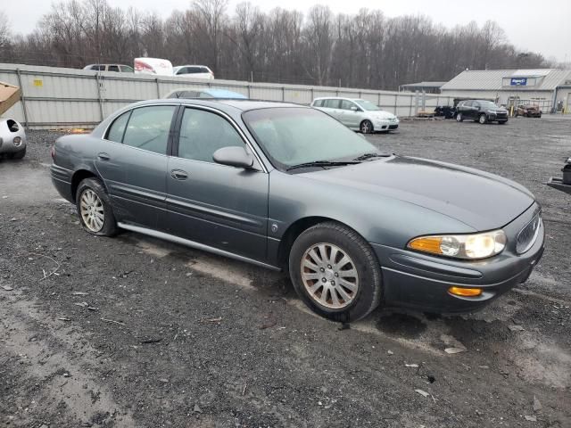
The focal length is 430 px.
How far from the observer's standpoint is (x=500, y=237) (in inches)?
107

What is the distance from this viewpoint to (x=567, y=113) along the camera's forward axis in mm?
53344

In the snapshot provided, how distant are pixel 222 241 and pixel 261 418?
168 centimetres

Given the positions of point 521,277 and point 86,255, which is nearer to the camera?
point 521,277

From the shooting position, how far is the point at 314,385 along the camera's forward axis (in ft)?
7.99

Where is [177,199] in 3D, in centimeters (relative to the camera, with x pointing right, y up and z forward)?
(-95, 13, 379)

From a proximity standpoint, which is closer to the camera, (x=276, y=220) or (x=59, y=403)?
(x=59, y=403)

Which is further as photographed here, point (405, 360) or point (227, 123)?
point (227, 123)

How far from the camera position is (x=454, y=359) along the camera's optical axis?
8.91 ft

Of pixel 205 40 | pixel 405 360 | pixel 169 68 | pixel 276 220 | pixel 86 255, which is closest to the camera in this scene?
pixel 405 360

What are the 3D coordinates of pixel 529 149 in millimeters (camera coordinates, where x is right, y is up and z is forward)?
(8496, 2252, 14922)

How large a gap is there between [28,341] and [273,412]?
173 cm

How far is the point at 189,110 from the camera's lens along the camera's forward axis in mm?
3906

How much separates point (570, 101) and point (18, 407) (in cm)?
6603

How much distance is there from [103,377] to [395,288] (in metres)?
1.85

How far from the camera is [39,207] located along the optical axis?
596 centimetres

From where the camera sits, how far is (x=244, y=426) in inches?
83.7

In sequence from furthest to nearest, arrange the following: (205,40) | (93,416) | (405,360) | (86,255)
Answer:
(205,40) > (86,255) > (405,360) > (93,416)

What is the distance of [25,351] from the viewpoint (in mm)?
2699

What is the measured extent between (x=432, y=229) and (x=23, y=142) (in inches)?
366

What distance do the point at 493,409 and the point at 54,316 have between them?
2.92 m

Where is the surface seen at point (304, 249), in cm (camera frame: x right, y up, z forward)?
(14, -26, 311)

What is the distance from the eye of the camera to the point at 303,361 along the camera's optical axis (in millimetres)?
2654
